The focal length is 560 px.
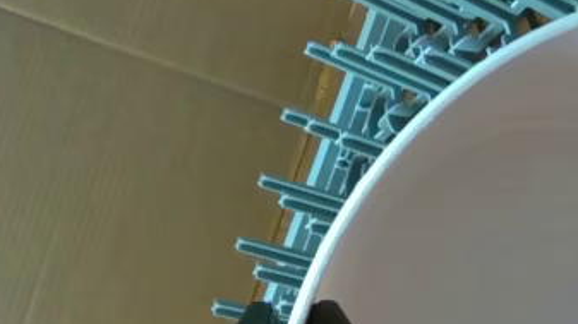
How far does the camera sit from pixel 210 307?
607 millimetres

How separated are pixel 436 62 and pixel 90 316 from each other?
423 mm

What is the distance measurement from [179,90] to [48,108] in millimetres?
124

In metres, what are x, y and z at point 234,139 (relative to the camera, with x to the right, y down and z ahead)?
(-0.058, -0.024, 0.585)

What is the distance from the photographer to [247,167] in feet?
1.954

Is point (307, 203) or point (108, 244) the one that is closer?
point (307, 203)

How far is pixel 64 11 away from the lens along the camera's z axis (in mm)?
509

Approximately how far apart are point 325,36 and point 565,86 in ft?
1.669

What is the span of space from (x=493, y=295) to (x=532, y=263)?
0.012 m

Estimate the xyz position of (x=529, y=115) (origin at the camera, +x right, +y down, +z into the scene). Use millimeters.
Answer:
(47, -9, 110)

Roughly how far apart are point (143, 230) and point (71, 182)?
0.086 metres

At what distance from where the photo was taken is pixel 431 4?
382mm

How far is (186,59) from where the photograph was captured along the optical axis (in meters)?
0.554

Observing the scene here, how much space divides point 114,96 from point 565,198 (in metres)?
0.480

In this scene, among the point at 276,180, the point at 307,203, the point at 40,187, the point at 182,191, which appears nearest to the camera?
the point at 307,203

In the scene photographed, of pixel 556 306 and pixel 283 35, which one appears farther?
pixel 283 35

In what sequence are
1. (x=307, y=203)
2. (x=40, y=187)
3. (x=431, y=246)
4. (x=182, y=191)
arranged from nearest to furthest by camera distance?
(x=431, y=246)
(x=307, y=203)
(x=40, y=187)
(x=182, y=191)

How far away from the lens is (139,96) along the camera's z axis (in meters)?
0.545

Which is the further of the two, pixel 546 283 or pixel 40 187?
pixel 40 187

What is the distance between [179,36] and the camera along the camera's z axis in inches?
21.56

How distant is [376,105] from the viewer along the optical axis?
0.457 metres

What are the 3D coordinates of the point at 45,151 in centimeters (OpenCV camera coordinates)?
(-23.1, -1.0, 52.5)

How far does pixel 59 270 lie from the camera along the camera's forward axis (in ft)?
1.800
